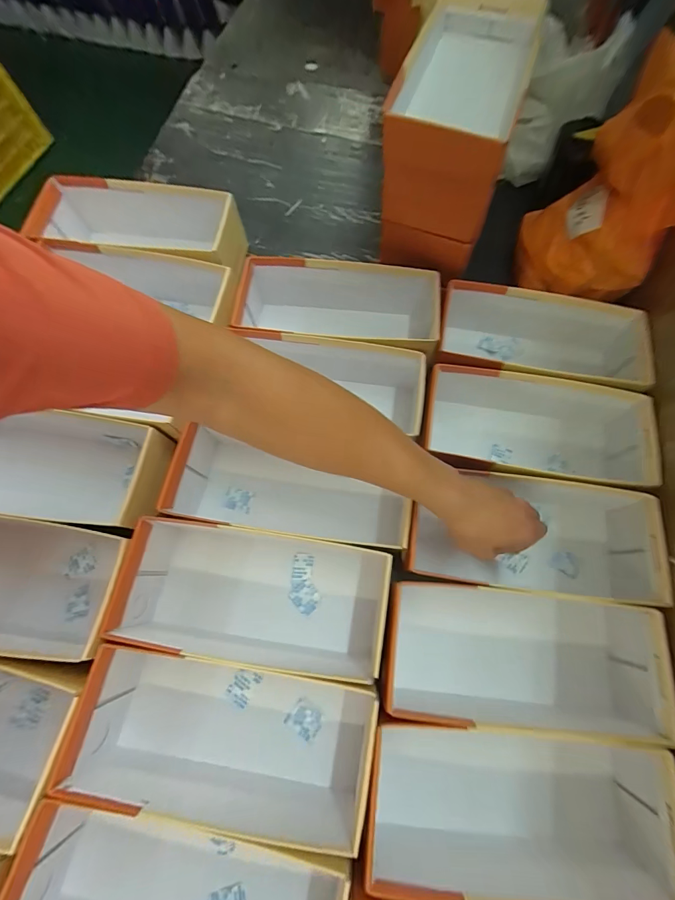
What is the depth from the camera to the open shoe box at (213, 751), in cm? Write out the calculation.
Edges: (73, 722), (369, 776)
True size parallel to the image plane ≈ 30.5 cm
Size in the image = sqrt((369 - 73)^2 + (776 - 722)^2) = 301 px
Focal length ≈ 370 px
Depth = focal length * true size / size in the image = 370 * 30.5 / 301 = 37.5 cm
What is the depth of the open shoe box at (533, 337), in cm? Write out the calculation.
Edges: (441, 320), (652, 352)
True size parallel to the image plane ≈ 31.3 cm
Size in the image = sqrt((652 - 441)^2 + (352 - 320)^2) = 213 px
Depth = focal length * true size / size in the image = 370 * 31.3 / 213 = 54.4 cm
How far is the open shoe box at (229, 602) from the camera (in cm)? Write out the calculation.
Edges: (117, 580), (384, 622)
True size parallel to the image plane ≈ 30.8 cm
Size in the image = sqrt((384 - 117)^2 + (622 - 580)^2) = 270 px
Depth = focal length * true size / size in the image = 370 * 30.8 / 270 = 42.2 cm
